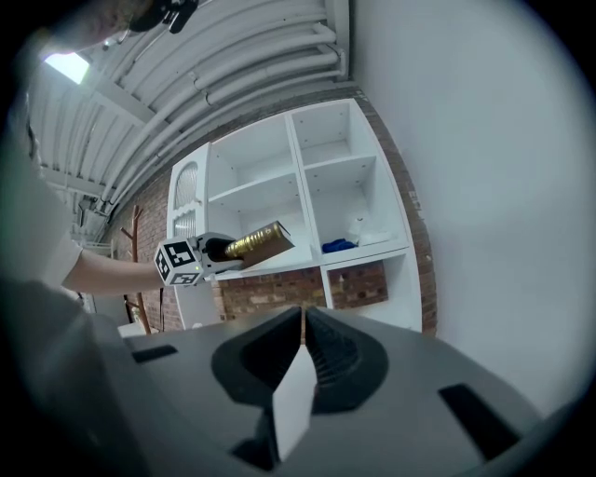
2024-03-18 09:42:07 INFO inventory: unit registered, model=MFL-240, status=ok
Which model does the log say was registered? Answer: The log says the registered model is MFL-240.
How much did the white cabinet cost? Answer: Can't tell from the photo
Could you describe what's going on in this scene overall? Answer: A wide, fisheye view looks past a dark gripper towards white shelving set against brickwork. From the left, an arm reaches in with a device covered in black and white square markers, next to a shiny gold object. Pale pipes and beams run across the ceiling above.
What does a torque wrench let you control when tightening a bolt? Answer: How much turning force is applied
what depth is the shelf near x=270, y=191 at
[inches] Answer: 21.7 in.
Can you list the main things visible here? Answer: White cabinet, brick wall, ceiling pipes, an arm, grippers, a gold-coloured object, something blue
